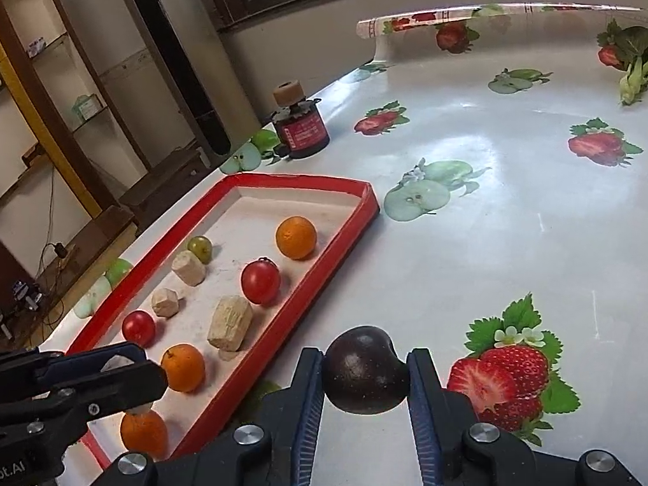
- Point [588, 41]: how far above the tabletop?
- approx. 2.7 cm
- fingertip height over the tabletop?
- approx. 9.3 cm
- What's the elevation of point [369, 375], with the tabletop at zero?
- approx. 10.6 cm
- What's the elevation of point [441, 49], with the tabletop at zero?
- approx. 1.5 cm
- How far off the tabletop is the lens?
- approx. 20.4 cm
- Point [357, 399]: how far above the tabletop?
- approx. 10.2 cm
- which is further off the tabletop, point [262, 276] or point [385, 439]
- point [262, 276]
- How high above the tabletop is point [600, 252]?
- approx. 0.0 cm
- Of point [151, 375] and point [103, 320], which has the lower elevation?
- point [103, 320]
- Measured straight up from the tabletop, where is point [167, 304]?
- approx. 1.7 cm
